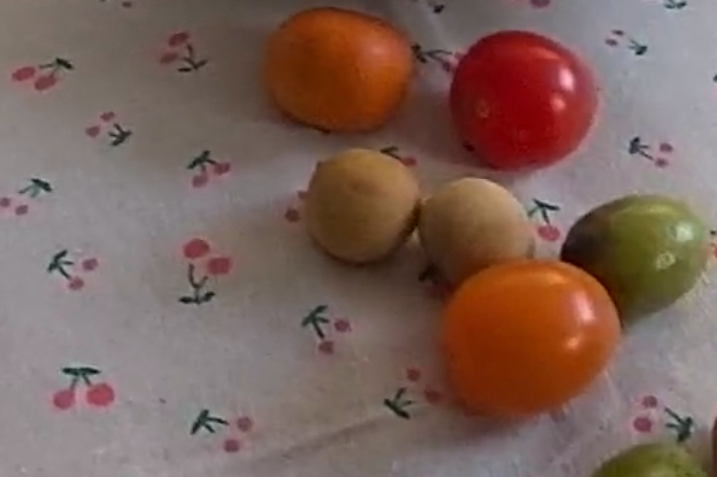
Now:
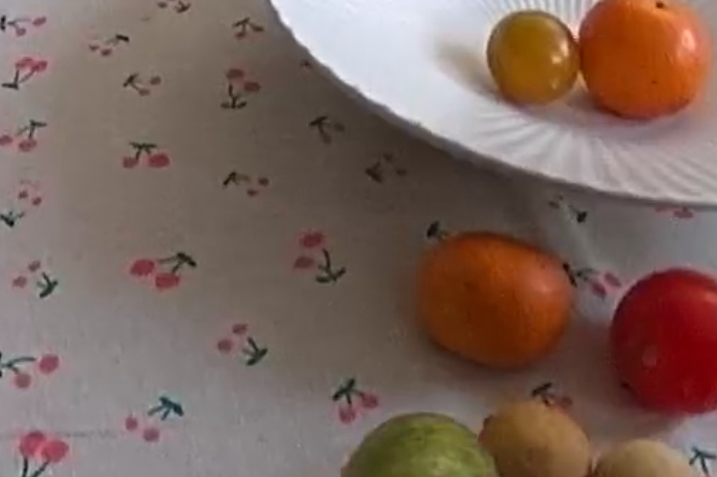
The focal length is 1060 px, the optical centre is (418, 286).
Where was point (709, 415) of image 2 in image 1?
[548, 167]
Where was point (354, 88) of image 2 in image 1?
out of view
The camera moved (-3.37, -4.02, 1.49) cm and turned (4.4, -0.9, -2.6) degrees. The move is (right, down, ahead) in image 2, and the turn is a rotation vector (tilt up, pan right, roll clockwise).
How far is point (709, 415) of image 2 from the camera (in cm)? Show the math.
In image 1: (548, 167)
Lens distortion: too large to triangulate
Depth by eye ≈ 26.3 cm
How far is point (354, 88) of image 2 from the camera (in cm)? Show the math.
In image 1: out of view, so can't triangulate
Depth by eye ≈ 26.7 cm
